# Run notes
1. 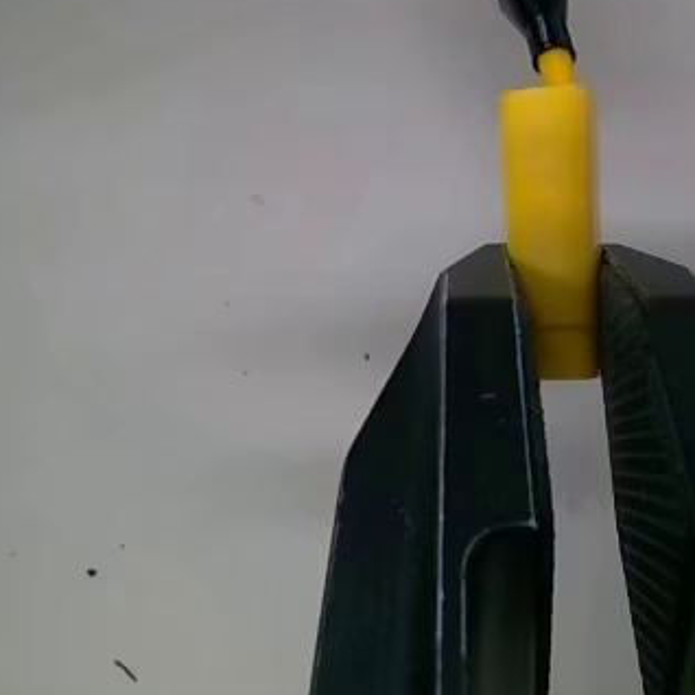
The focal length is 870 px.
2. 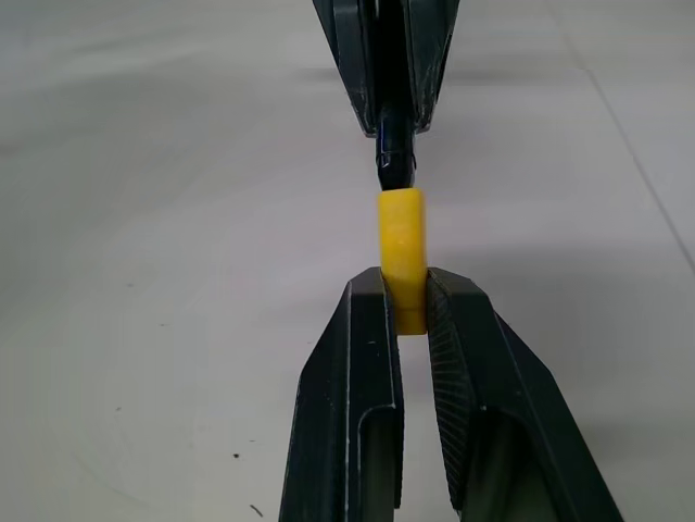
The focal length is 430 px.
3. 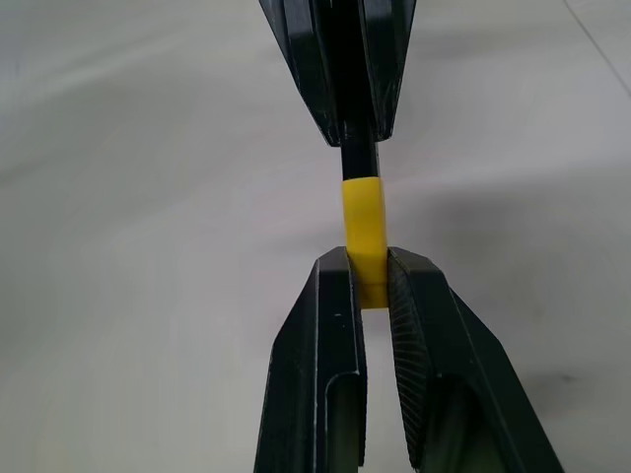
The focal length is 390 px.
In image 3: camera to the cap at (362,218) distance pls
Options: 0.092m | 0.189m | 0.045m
0.092m
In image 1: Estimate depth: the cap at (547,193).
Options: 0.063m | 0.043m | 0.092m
0.092m
